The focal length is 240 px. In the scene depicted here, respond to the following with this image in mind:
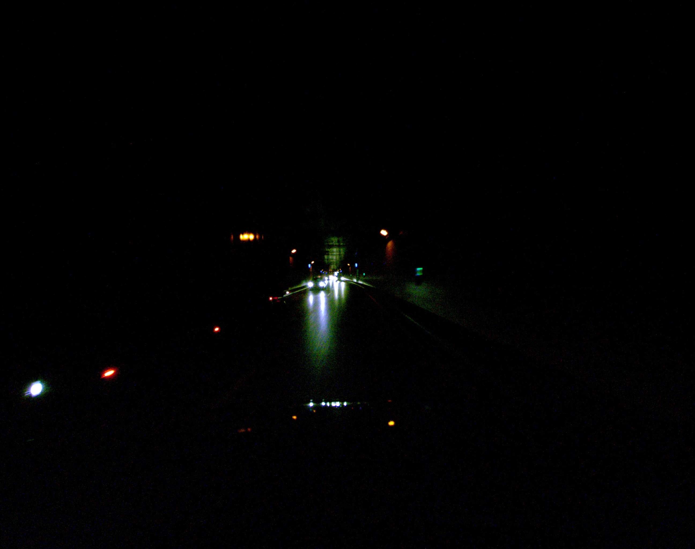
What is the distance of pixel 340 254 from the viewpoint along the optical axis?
35.6 meters

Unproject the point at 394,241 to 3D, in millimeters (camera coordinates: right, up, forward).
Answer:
(2717, 2154, 14657)

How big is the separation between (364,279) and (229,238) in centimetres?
3121

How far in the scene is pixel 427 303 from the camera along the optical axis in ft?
28.4

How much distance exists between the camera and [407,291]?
11573mm

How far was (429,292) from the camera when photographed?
8.47m

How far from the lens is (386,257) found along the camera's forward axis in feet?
57.6

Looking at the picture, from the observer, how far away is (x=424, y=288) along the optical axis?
29.7ft

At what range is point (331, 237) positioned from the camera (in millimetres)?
19241

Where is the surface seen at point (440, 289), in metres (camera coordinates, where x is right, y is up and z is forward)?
(2.76, -0.37, 7.30)

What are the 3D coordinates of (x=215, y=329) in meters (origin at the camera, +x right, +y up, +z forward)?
(-2.20, -0.87, 4.03)

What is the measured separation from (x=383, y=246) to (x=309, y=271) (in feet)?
84.6

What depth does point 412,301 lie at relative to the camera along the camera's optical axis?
10.7 metres

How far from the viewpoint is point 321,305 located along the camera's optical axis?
13618 mm
